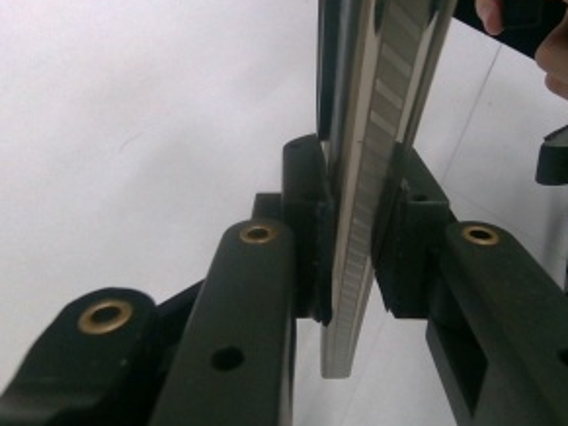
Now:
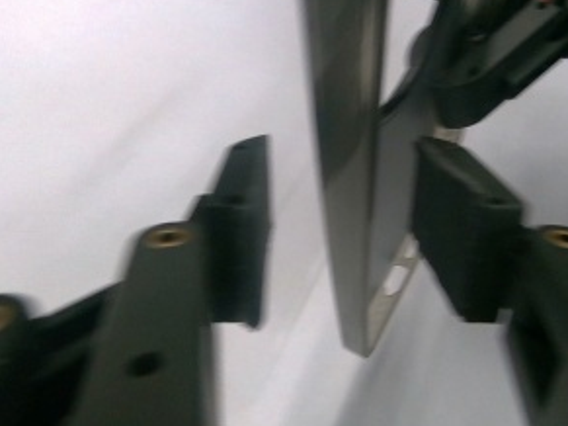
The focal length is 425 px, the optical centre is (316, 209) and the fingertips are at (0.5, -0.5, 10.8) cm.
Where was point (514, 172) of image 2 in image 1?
[502, 183]
